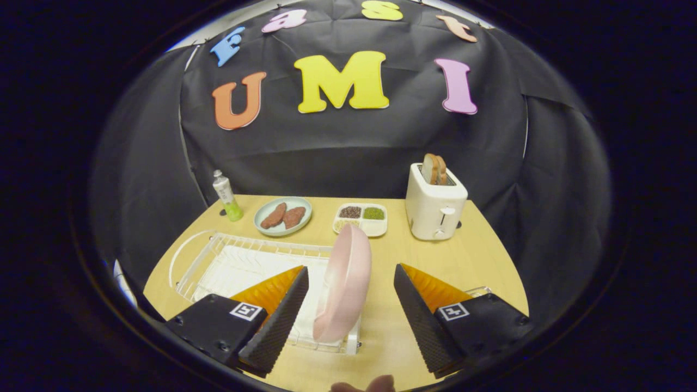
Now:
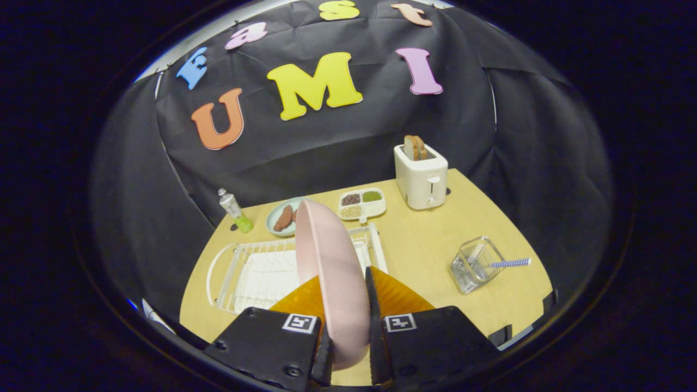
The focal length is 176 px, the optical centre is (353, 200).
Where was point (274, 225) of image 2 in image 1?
[262, 220]
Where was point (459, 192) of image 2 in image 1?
[470, 228]
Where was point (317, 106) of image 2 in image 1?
[338, 104]
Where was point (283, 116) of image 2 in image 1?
[301, 108]
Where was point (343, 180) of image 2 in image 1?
[348, 189]
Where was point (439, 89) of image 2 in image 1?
[473, 109]
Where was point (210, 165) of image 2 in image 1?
[218, 144]
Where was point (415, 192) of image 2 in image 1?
[423, 219]
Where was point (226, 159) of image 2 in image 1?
[234, 141]
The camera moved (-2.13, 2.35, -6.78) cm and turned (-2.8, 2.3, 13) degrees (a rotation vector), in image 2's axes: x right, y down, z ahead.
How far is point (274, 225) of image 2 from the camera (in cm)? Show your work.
In image 1: (262, 220)
Lens distortion: too large to triangulate
Depth by eye ≈ 59.7 cm
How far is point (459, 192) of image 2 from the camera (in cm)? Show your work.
In image 1: (470, 228)
Lens distortion: too large to triangulate
Depth by eye ≈ 56.2 cm
